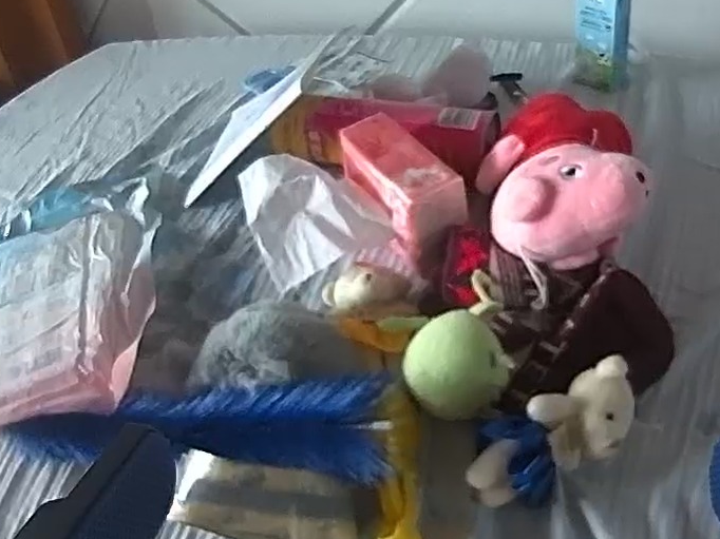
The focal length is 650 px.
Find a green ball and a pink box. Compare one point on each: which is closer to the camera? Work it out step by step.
Green ball: pixel (453, 364), depth ~ 37.9 cm
Pink box: pixel (405, 169), depth ~ 47.5 cm
Comparison: 37.9 < 47.5
Closer: green ball
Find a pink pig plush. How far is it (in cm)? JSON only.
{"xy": [569, 195], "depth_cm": 41.6}
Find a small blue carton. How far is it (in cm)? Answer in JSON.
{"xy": [603, 32], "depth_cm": 64.0}
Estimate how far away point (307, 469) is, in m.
0.34
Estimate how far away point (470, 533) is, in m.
0.36
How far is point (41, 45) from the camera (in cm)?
94.2
